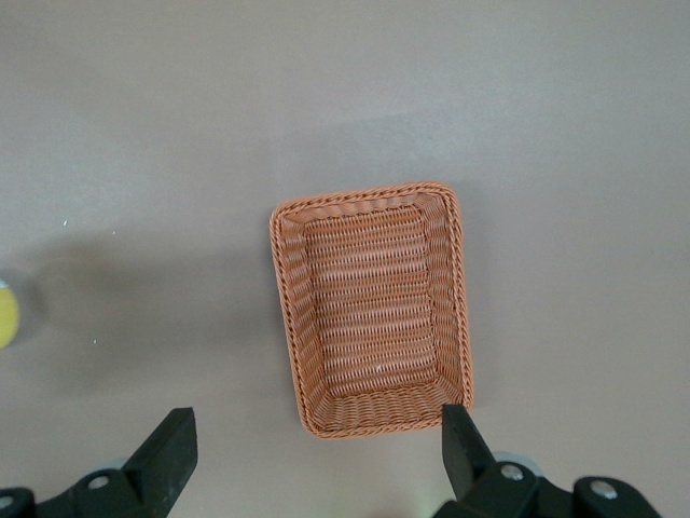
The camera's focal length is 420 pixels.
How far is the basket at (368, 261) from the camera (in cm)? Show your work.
True size ≈ 33.6 cm
Edges: (361, 192), (388, 432)
Size in the image = sqrt((388 - 361)^2 + (432 - 192)^2) = 242 px
Distance = focal length * true size / size in the image = 420 * 33.6 / 242 = 58.3 cm
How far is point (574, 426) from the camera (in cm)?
64.0
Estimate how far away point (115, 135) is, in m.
0.58
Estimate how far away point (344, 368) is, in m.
0.63
